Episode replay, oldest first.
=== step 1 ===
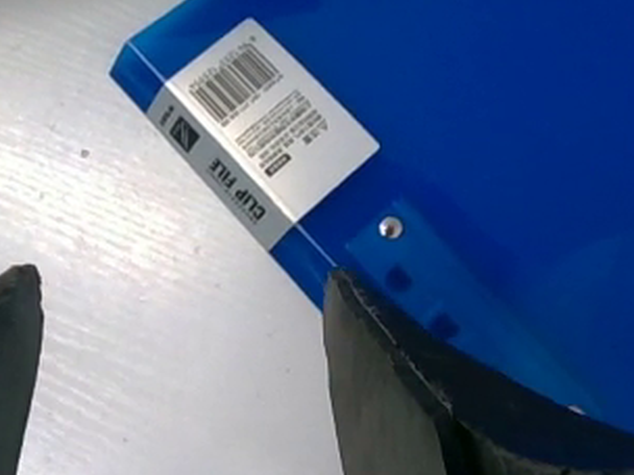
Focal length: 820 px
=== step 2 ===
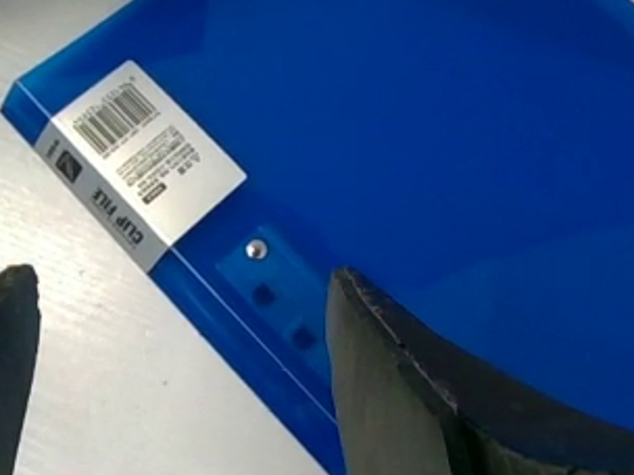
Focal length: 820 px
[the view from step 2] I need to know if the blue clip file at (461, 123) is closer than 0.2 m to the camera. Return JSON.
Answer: {"result": false}
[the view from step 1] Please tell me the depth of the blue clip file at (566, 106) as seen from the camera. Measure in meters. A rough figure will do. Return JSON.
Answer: {"result_m": 0.32}
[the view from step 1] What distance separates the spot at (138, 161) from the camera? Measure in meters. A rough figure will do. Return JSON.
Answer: {"result_m": 0.30}
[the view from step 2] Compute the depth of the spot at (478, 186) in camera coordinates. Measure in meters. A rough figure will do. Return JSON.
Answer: {"result_m": 0.35}
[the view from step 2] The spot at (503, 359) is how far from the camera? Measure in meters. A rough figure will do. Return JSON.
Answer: {"result_m": 0.33}
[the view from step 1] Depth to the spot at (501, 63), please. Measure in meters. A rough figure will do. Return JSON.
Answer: {"result_m": 0.32}
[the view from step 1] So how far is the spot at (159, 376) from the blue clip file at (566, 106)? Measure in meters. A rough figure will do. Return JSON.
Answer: {"result_m": 0.18}
